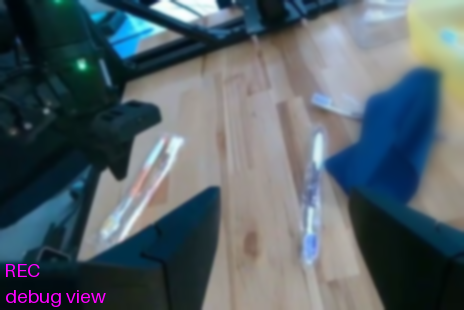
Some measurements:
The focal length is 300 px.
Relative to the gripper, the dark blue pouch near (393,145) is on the right.
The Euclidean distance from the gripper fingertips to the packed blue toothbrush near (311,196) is 25.5 centimetres.
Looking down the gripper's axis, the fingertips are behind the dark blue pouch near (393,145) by 23.1 centimetres.
